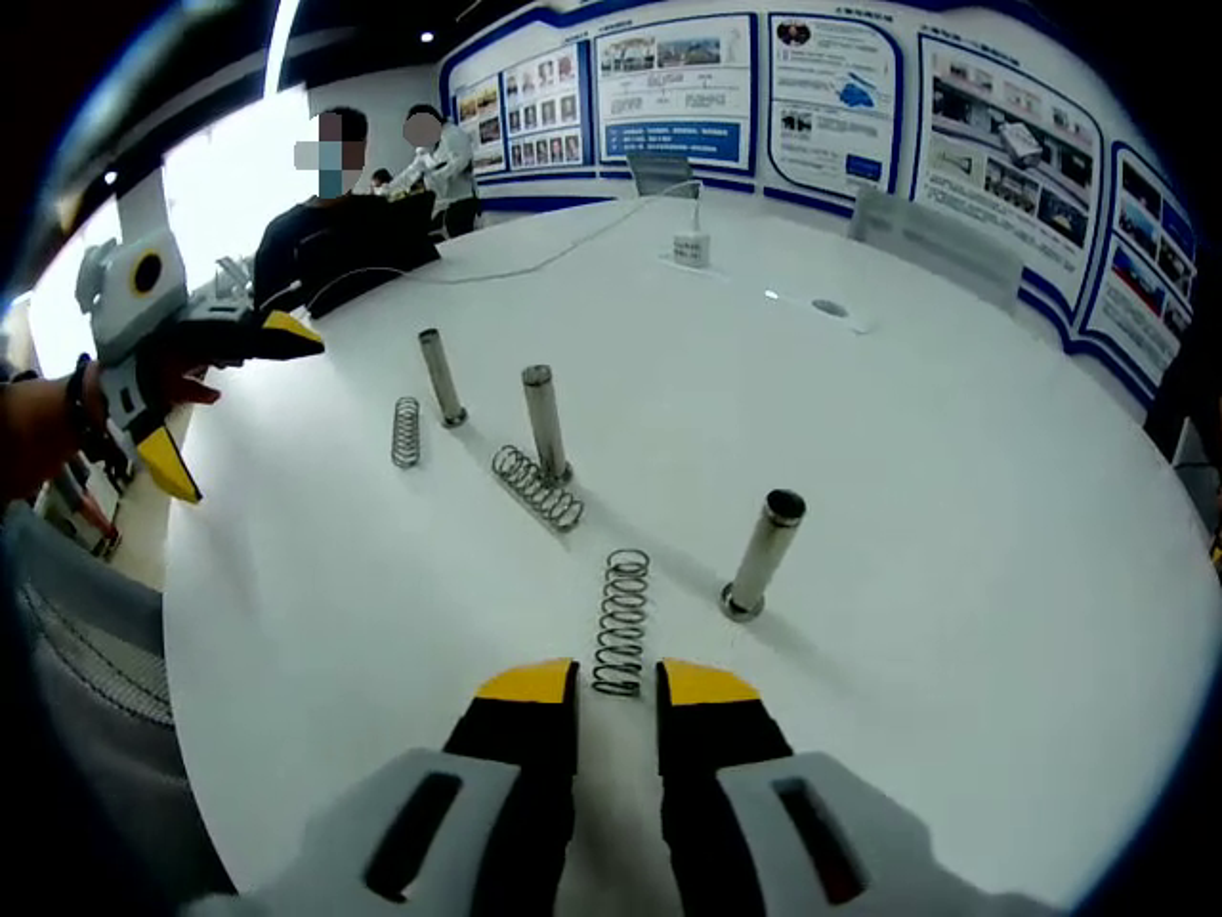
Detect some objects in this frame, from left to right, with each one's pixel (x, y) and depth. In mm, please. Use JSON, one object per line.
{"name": "laptop", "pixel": [337, 264], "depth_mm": 411}
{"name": "metal spring", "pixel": [405, 440], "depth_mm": 211}
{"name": "metal cylindrical rod", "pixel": [455, 413], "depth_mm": 216}
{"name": "black office chair", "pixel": [459, 218], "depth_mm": 1901}
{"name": "metal cylindrical rod", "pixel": [539, 390], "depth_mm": 147}
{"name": "metal spring", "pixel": [556, 507], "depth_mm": 175}
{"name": "metal spring", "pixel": [617, 671], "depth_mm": 123}
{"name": "gray mesh chair", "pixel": [653, 172], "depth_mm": 1535}
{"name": "white power adapter", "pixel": [692, 249], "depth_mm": 391}
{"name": "metal cylindrical rod", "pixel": [783, 512], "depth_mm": 97}

